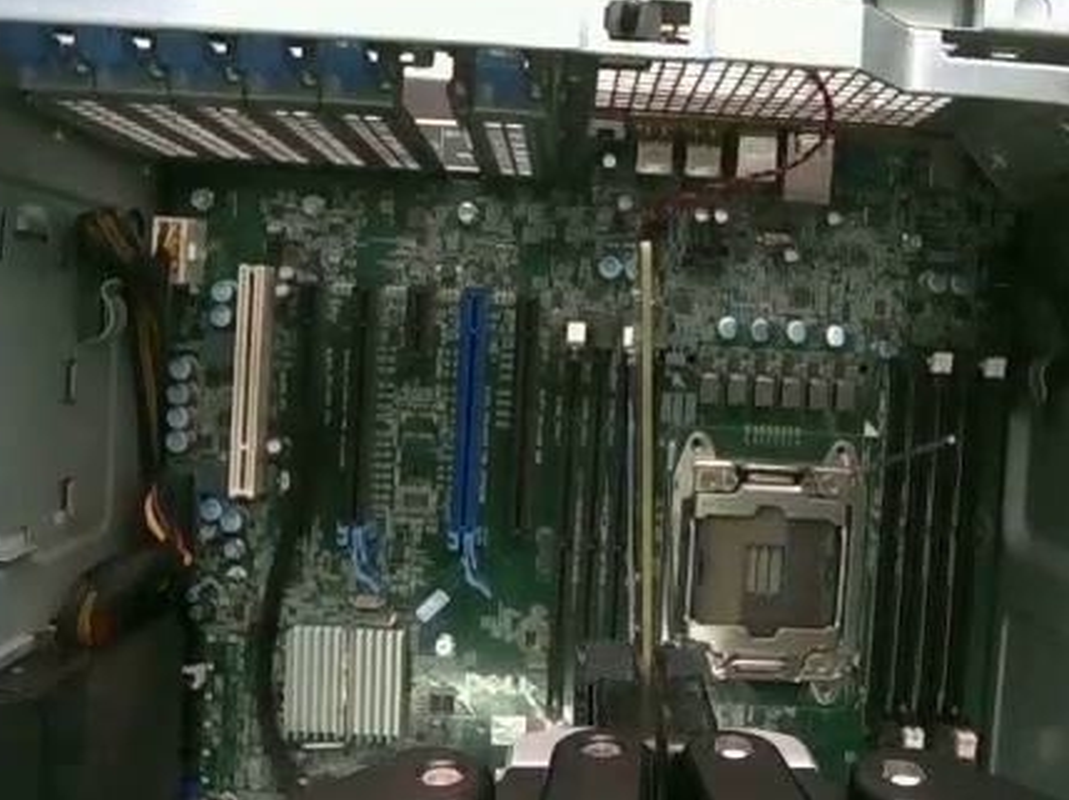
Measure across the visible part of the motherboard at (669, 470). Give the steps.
Real size ≈ 30.4 cm
Endpoints: (187, 489), (979, 459)
Size in pixels = √((979 - 187)² + (489 - 459)²) = 793 px
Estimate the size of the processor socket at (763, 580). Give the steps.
Real size ≈ 8.3 cm
Endpoints: (759, 678), (769, 464)
Size in pixels = √((769 - 759)² + (678 - 464)²) = 214 px
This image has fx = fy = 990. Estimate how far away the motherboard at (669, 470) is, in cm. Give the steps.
Distance from the camera = focal length · real size / size in pixels = 990 · 30.4 / 793 = 38.0 cm
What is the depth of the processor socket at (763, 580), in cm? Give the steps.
Distance from the camera = focal length · real size / size in pixels = 990 · 8.3 / 214 = 38.4 cm
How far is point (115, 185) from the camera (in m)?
0.335
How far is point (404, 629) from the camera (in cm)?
37.7
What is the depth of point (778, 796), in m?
0.097
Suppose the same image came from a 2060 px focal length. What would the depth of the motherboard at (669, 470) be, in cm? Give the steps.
Distance from the camera = focal length · real size / size in pixels = 2060 · 30.4 / 793 = 79.0 cm
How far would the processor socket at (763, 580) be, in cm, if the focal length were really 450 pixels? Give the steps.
Distance from the camera = focal length · real size / size in pixels = 450 · 8.3 / 214 = 17.5 cm
